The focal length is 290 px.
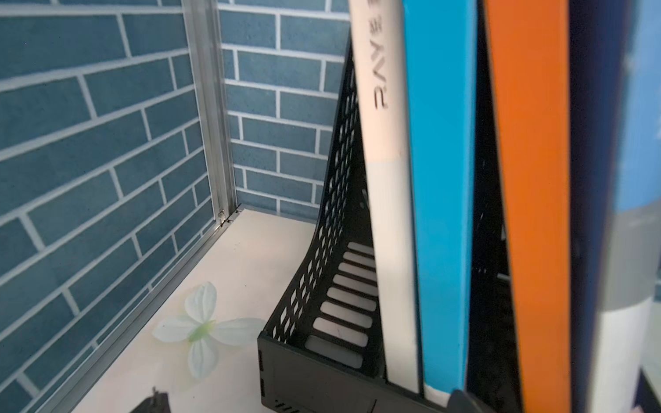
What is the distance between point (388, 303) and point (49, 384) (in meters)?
0.35

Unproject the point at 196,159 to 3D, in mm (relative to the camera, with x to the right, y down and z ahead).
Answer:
(-207, -65, 445)

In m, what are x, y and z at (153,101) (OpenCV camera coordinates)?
(-0.214, -0.117, 0.348)

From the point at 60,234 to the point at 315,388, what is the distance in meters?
0.27

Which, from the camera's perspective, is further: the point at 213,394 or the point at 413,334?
the point at 213,394

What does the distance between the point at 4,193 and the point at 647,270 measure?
38.3 cm

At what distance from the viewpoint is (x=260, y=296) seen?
0.34 meters

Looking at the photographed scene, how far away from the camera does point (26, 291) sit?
23.5 cm

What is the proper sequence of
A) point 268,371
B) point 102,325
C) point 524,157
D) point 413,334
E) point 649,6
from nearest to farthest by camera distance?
point 649,6
point 524,157
point 413,334
point 268,371
point 102,325

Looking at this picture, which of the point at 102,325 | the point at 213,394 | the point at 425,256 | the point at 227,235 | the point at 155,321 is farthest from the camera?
the point at 227,235

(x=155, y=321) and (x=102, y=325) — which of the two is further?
(x=102, y=325)

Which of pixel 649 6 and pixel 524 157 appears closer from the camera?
pixel 649 6

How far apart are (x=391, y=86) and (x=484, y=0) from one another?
0.120 feet

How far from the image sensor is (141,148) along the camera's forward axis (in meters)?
0.34

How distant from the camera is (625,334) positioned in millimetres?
128

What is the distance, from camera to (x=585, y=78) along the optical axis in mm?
107

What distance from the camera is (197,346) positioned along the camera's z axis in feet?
0.92

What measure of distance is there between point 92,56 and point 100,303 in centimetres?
24.2

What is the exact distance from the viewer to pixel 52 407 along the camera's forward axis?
25.4 cm

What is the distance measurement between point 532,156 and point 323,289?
0.27m

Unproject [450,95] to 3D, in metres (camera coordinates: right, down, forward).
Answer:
(0.041, -0.036, 0.110)

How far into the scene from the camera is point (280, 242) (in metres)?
0.42

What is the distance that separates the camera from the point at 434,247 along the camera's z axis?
0.449 ft
